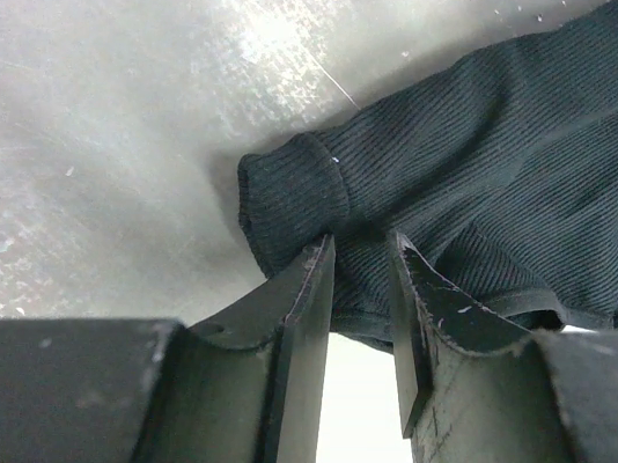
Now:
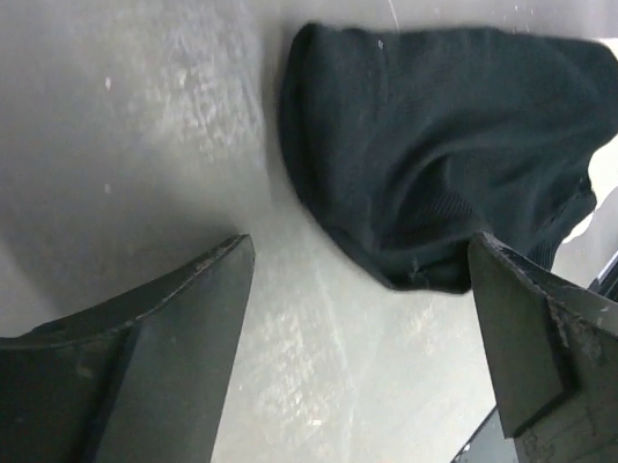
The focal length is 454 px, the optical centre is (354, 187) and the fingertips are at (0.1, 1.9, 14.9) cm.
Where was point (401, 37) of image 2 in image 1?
[351, 121]
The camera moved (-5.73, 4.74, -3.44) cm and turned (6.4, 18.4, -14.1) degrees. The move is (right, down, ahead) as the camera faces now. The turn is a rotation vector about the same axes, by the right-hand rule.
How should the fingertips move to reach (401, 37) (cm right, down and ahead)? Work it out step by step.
In image 1: (351, 121)
Lens distortion: small
Corrected for the turn = (351, 121) rotated by (-6.4, -18.4, 14.1) degrees = (213, 153)
Disparity in x = 213 - 401 = -188 px
Pixels from centre = 213 - 354 = -141 px
Depth = (focal length · move right - pixels from centre · move ahead) / disparity = (454 · (-5.73) - (-141) · (-3.44)) / (-188) = (-2601.42 - 485.04) / (-188) = -3086.46 / (-188) = 16.4 cm
Right of the camera = (x - centre x) · depth / focal length = (401 - 354) · 16.4 / 454 = 1.7 cm
Down from the camera = (y - centre y) · depth / focal length = (37 - 187) · 16.4 / 454 = -5.4 cm
Offset = (right, down, depth) - fingertips = (1.7, -5.4, 16.4) - (0.1, 1.9, 14.9) = (1.6, -7.3, 1.5) cm
Would the fingertips close on that exact spot? no
